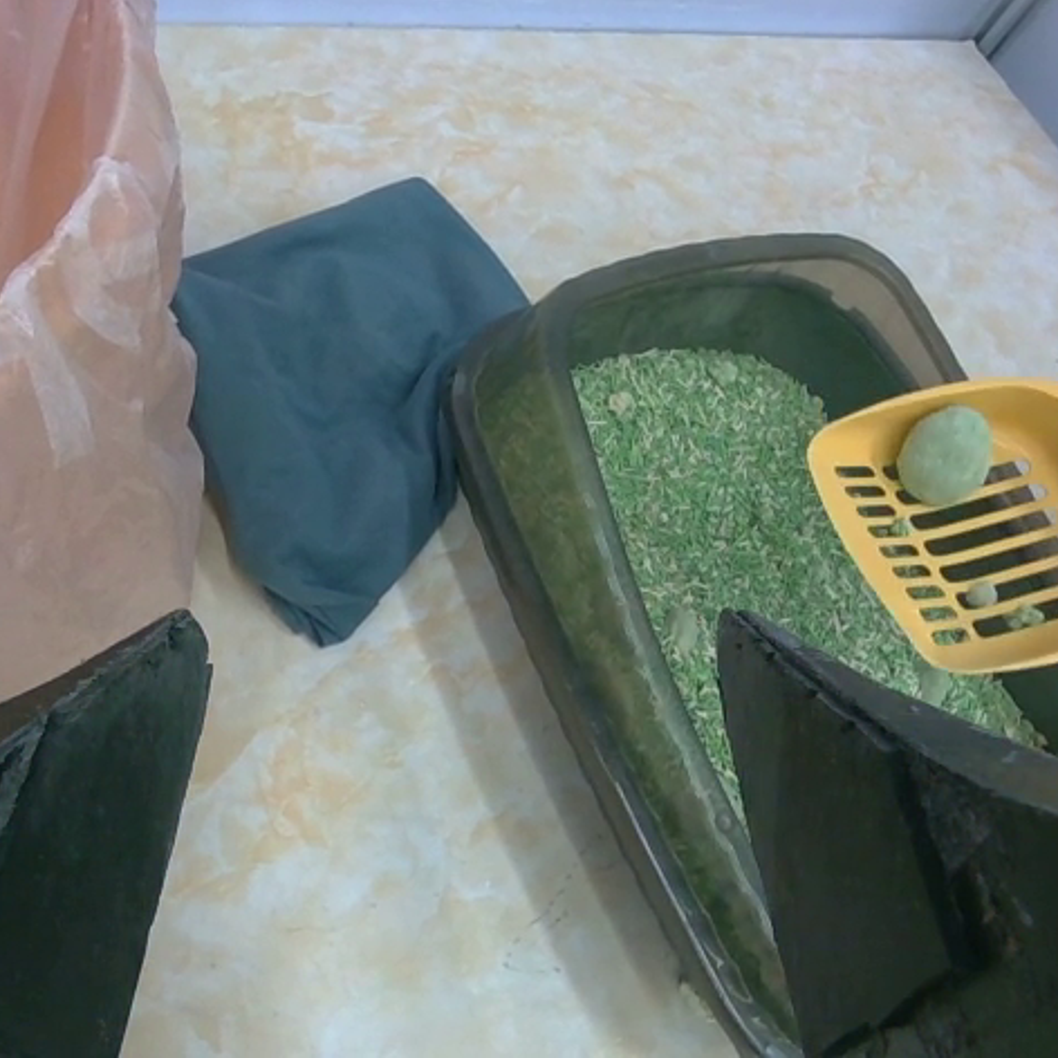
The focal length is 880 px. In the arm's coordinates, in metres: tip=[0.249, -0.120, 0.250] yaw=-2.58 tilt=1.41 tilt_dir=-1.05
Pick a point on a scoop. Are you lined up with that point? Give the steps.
Scoop: at (996, 532)
Spot straight below the gripper: (335, 865)
Gap right in the image: about 0.221 m
Gap up in the image: about 0.102 m
Image right, in the arm's axes = (cos(yaw), sin(yaw)) = (cos(-2.58), sin(-2.58)) = (-0.846, -0.533)
Image up, in the arm's axes = (-sin(yaw), cos(yaw)) = (0.533, -0.846)
Move = gap right * image right + gap up * image up = 0.221 * (-0.846, -0.533) + 0.102 * (0.533, -0.846) = (-0.133, -0.204) m
Goal = tip + move = (0.249, -0.120) + (-0.133, -0.204) = (0.116, -0.324) m
Length of the move = sqrt((-0.133)^2 + (-0.204)^2) = 0.244 m
Lined up (within 0.02 m)? 0.244 >= 0.02, so no
